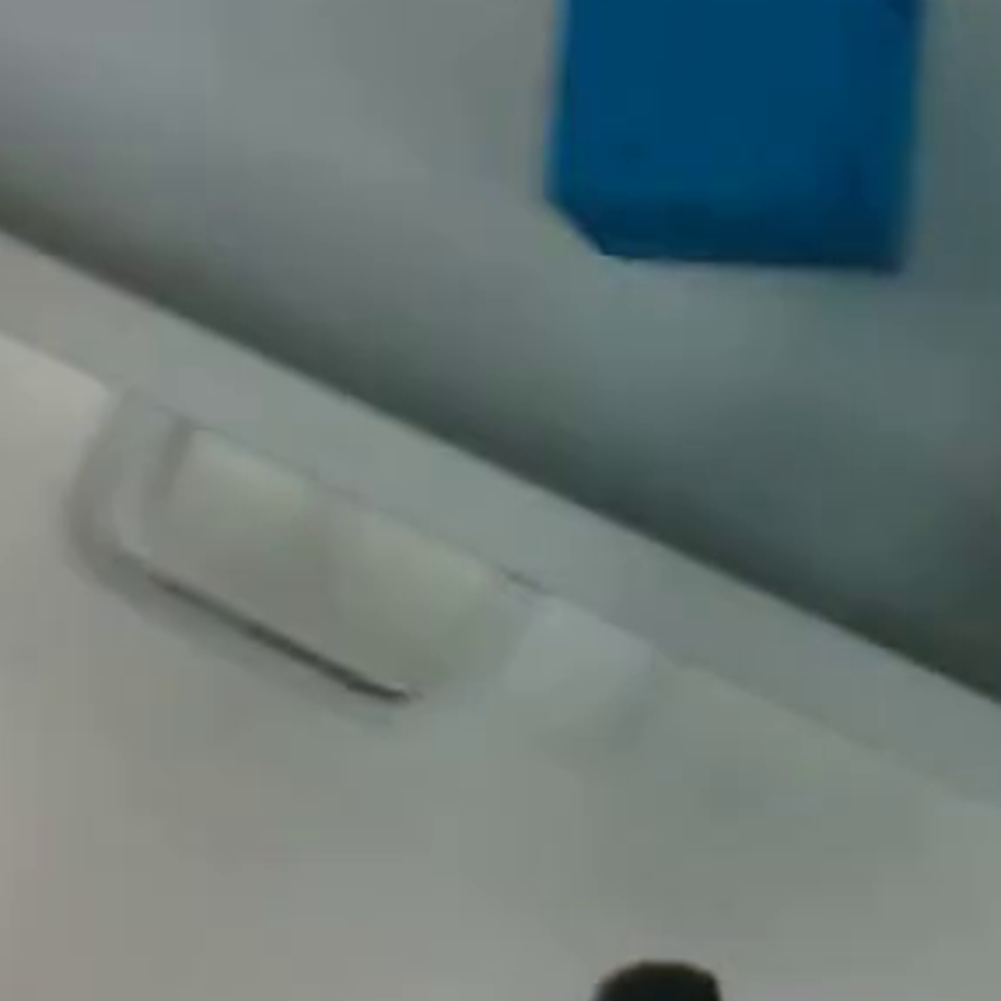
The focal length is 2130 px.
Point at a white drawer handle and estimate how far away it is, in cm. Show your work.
Pixel: (197, 530)
Endpoints: (82, 475), (479, 667)
Apparent size = sqrt((479 - 82)^2 + (667 - 475)^2) = 441 px
True size ≈ 7.2 cm
Distance = focal length * true size / apparent size = 2130 * 7.2 / 441 = 34.8 cm
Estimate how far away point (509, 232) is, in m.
0.35
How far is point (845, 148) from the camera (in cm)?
29.3
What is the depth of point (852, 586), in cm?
34.1
